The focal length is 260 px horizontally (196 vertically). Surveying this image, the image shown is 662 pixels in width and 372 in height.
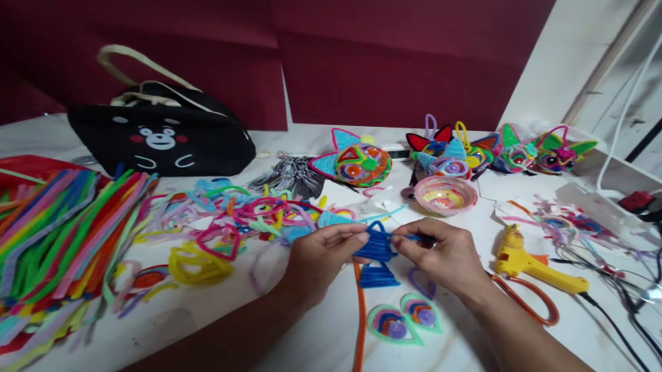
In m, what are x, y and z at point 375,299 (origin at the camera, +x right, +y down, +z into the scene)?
(0.053, 0.180, 0.298)

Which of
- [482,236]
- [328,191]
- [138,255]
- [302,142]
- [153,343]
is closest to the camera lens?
[153,343]

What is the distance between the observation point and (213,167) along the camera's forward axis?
0.586 meters

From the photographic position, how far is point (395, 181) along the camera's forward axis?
0.534 metres

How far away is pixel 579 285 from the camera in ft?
0.830

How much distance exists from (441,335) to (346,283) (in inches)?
5.19

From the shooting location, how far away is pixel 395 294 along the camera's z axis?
0.300m

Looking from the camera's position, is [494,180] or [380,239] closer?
[380,239]

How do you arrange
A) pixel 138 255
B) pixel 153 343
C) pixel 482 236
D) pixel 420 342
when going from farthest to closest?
pixel 138 255 → pixel 482 236 → pixel 153 343 → pixel 420 342

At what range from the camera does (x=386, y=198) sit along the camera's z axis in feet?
1.496

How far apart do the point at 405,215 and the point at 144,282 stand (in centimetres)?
35.6

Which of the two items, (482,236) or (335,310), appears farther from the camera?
(482,236)

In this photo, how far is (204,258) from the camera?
366 millimetres

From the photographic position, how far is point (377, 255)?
0.297 meters

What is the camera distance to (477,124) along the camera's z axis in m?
0.573

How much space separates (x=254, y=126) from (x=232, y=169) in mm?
139

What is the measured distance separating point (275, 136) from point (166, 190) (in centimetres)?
27.7

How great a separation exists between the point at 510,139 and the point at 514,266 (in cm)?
39.9

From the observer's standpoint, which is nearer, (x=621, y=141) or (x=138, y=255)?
(x=138, y=255)

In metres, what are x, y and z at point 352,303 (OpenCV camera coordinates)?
(0.026, 0.183, 0.301)

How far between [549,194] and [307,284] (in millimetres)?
512

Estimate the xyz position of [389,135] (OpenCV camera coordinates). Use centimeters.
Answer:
(14.1, -15.9, 59.9)

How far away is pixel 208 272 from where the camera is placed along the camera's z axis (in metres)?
0.358
